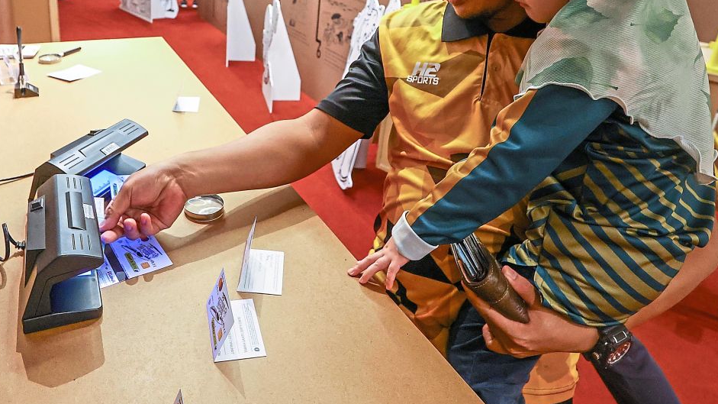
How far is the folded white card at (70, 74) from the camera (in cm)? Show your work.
Edges: (48, 76), (99, 71)
Physical span ≈ 20.0 cm
Span in pixels = sqrt((99 - 48)^2 + (76 - 71)^2) = 51 px
Focal length ≈ 540 px
Depth = focal length * physical span / span in pixels = 540 * 20.0 / 51 = 211.8 cm
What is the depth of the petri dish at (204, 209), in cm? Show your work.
Edges: (183, 209), (224, 209)
Physical span ≈ 9.5 cm
Span in pixels = 224 - 183 = 41 px
Depth = focal length * physical span / span in pixels = 540 * 9.5 / 41 = 125.1 cm
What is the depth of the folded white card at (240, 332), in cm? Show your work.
Edges: (239, 299), (239, 360)
Physical span ≈ 10.1 cm
Span in pixels = 360 - 299 = 61 px
Depth = focal length * physical span / span in pixels = 540 * 10.1 / 61 = 89.4 cm
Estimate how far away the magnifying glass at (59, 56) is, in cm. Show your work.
Edges: (37, 60), (80, 50)
Physical span ≈ 18.7 cm
Span in pixels = sqrt((80 - 37)^2 + (60 - 50)^2) = 44 px
Depth = focal length * physical span / span in pixels = 540 * 18.7 / 44 = 229.5 cm
